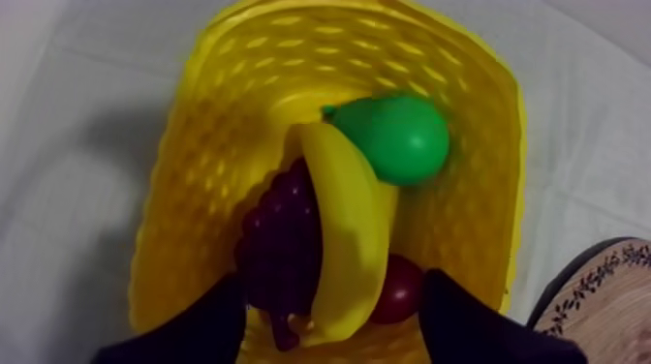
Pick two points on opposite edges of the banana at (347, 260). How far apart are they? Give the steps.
Physical size ≈ 12.5 cm
Edges: (345, 138), (349, 337)
Size in the image = √((349 - 345)² + (337 - 138)²) = 199 px
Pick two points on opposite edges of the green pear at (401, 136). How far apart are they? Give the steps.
Physical size ≈ 7.2 cm
Edges: (367, 98), (435, 173)
Size in the image = √((435 - 367)² + (173 - 98)²) = 101 px
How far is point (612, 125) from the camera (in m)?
0.323
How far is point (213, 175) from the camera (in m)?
0.237
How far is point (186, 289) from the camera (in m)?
0.204
